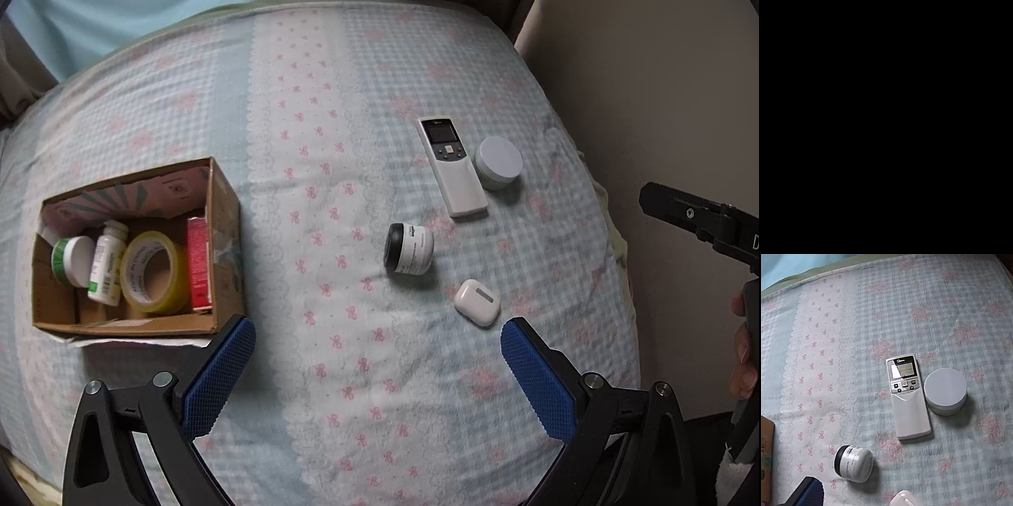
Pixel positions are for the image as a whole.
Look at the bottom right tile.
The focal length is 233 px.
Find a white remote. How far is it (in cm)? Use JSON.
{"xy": [907, 397], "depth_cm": 38.9}
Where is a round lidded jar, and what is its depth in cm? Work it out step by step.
Location: (945, 390)
Edges: (941, 368), (951, 414)
Span in the image = √((951 − 941)² + (414 − 368)²) = 47 px
Real span ≈ 7.7 cm
Distance from the camera = focal length × real span ÷ span in the image = 233 × 7.7 ÷ 47 = 38.2 cm
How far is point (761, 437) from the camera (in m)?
0.370
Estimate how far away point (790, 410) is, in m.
0.426
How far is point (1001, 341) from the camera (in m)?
0.423
